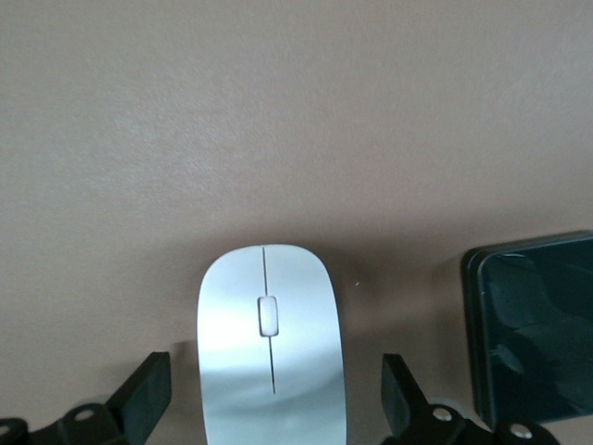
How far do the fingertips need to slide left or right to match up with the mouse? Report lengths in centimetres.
0.1 centimetres left
